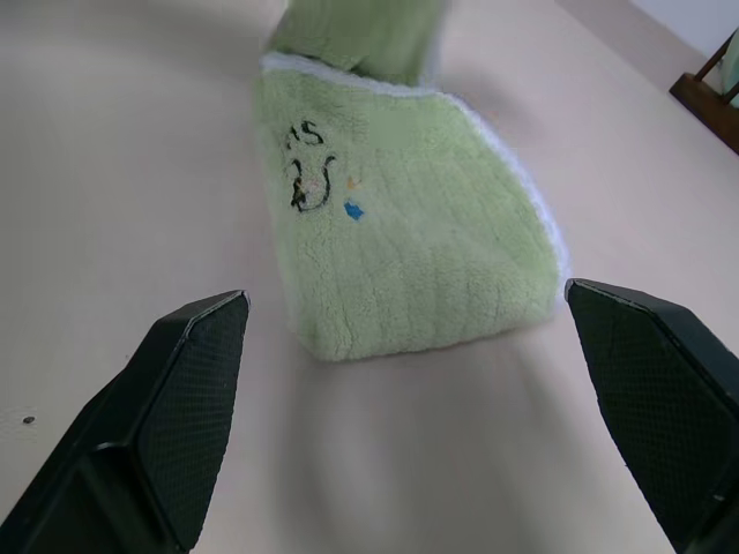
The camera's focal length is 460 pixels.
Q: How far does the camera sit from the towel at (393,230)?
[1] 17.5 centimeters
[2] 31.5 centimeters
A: [1]
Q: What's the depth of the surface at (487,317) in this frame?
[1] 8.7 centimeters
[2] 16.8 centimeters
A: [2]
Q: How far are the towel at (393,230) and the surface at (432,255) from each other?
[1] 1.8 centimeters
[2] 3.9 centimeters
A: [1]
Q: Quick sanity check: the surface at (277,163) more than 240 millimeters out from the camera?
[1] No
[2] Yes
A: [1]
